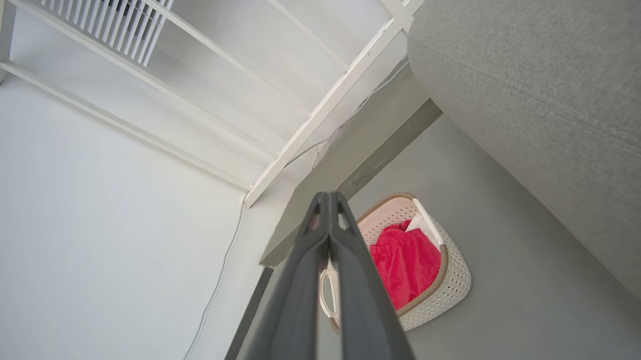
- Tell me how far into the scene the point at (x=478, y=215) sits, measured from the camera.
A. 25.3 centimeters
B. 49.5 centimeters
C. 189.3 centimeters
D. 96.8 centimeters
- B. 49.5 centimeters
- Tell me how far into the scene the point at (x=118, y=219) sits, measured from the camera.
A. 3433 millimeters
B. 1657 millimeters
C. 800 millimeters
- C. 800 millimeters
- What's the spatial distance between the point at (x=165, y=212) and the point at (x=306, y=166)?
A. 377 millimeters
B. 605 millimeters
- B. 605 millimeters
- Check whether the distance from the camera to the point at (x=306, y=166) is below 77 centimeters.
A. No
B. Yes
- A. No
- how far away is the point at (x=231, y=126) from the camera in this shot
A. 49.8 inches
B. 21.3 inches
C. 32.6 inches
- C. 32.6 inches
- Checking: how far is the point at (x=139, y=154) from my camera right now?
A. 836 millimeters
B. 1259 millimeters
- A. 836 millimeters
